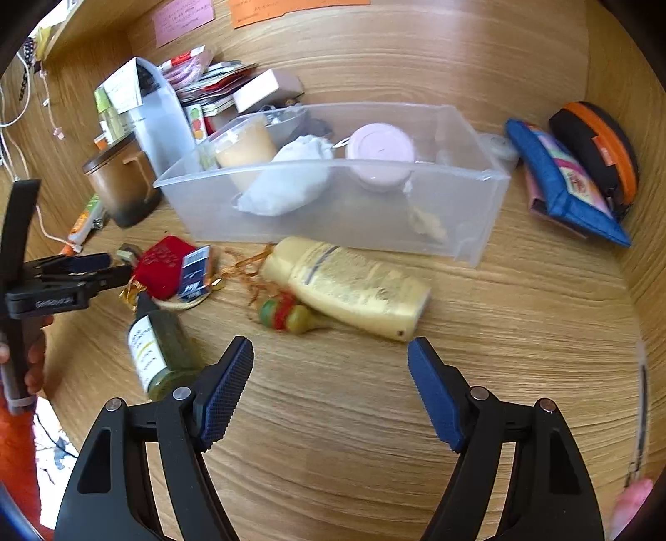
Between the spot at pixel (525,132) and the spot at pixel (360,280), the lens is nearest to the spot at pixel (360,280).
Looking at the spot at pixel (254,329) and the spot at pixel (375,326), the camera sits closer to the spot at pixel (375,326).
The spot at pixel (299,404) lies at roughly 12.5 centimetres from the camera.
